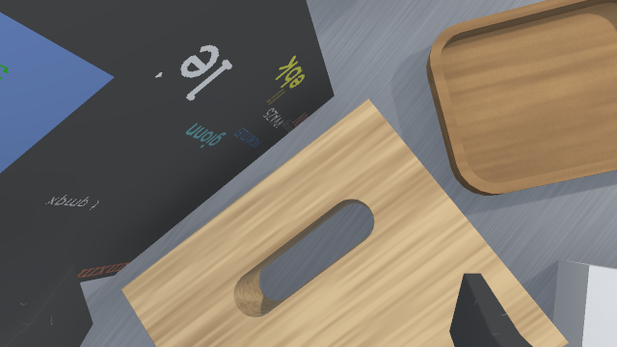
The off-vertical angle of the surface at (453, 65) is 90 deg.
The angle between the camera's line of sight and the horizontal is 79 deg.
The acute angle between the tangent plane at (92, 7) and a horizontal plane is 90 deg.
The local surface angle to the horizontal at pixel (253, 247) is 0 deg.
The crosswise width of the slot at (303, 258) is 0.6 inches.
